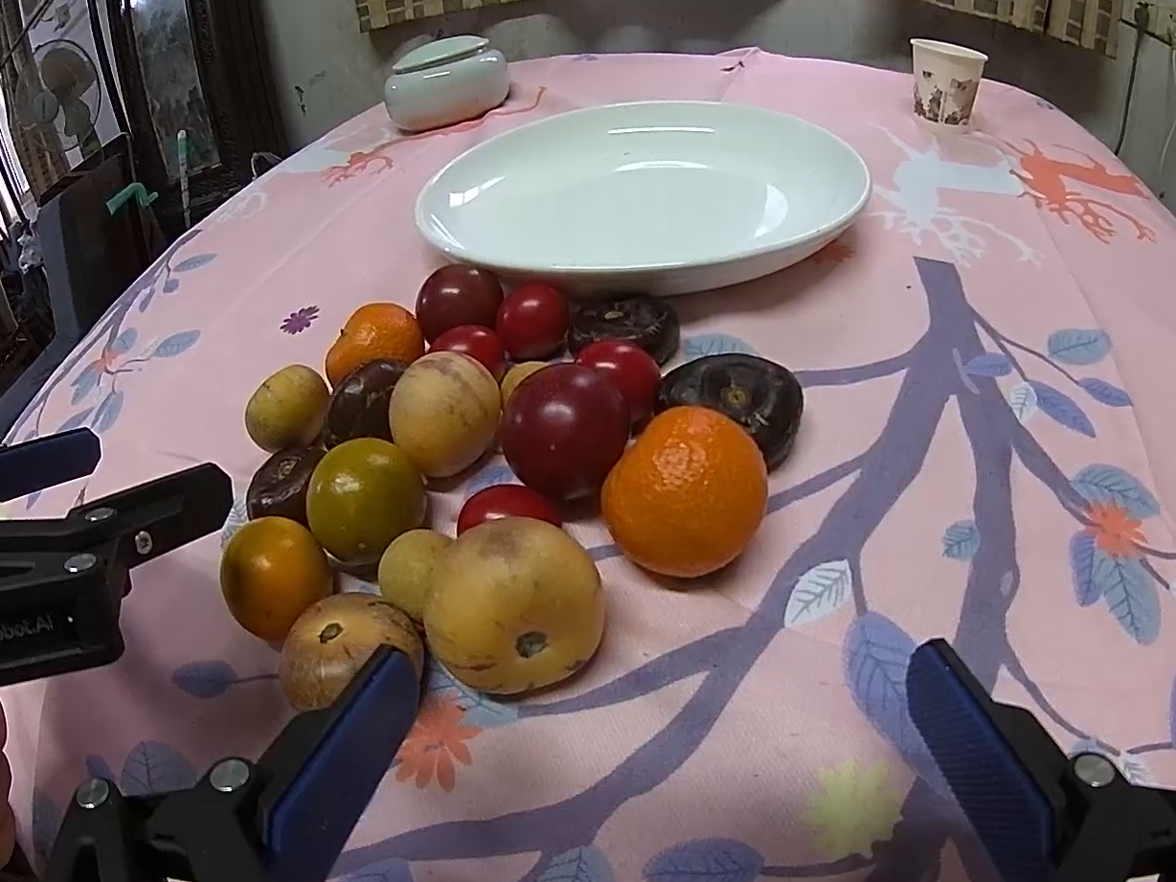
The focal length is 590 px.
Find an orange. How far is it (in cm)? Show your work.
Position in the image: (685, 500)
Opposite edges: (635, 563), (741, 429)
Size in pixels = sqrt((741 - 635)^2 + (563 - 429)^2) = 171 px
True size: about 4.4 cm
Depth = focal length * true size / size in pixels = 590 * 4.4 / 171 = 15.2 cm
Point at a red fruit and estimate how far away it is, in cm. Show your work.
Position in the image: (563, 431)
Opposite edges: (530, 486), (598, 372)
Size in pixels = sqrt((598 - 530)^2 + (486 - 372)^2) = 133 px
True size: about 3.8 cm
Depth = focal length * true size / size in pixels = 590 * 3.8 / 133 = 16.9 cm
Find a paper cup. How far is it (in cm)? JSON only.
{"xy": [946, 72], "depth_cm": 37.7}
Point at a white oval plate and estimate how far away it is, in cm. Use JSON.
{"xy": [664, 197], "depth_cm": 32.1}
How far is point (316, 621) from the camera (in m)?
0.13
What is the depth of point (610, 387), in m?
0.17
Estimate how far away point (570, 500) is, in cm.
17.5
